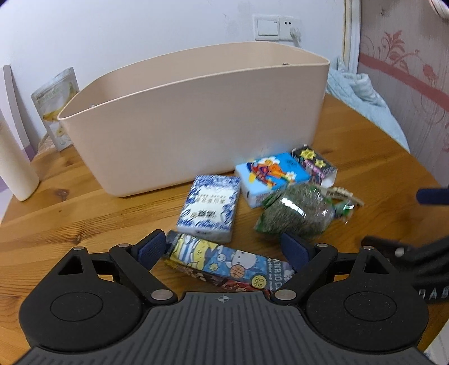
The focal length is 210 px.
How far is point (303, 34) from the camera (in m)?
0.549
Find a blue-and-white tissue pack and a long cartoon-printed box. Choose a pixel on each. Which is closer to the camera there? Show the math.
Blue-and-white tissue pack: at (209, 207), depth ≈ 18.1 cm
Long cartoon-printed box: at (224, 264), depth ≈ 12.8 cm
Compare the depths: 12.8 < 18.1
Answer: long cartoon-printed box
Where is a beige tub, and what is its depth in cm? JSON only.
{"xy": [196, 112], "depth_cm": 16.6}
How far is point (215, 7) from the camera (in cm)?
44.1
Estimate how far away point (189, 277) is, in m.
0.159
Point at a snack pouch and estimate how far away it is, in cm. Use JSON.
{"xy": [57, 106], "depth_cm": 30.8}
